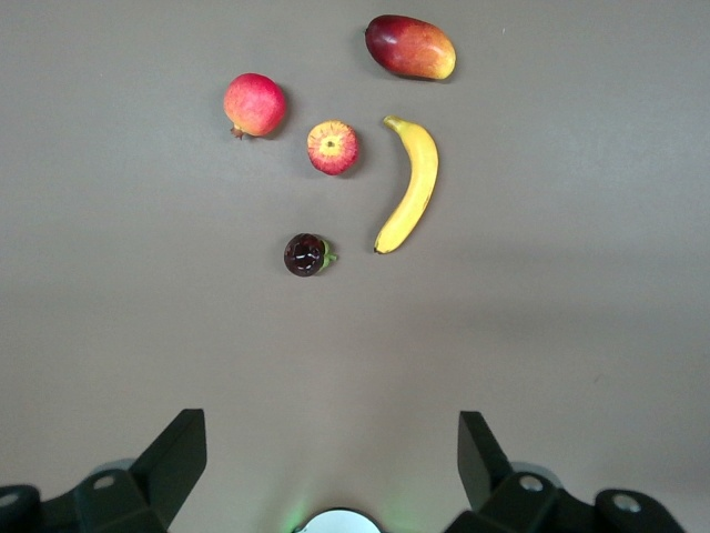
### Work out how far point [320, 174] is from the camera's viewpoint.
62.9 centimetres

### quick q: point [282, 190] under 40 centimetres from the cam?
no

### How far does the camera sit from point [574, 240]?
62.4 centimetres

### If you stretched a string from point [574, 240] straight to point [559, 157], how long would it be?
12.2 centimetres

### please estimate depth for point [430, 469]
71.1 centimetres

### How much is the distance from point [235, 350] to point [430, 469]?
37.7 centimetres

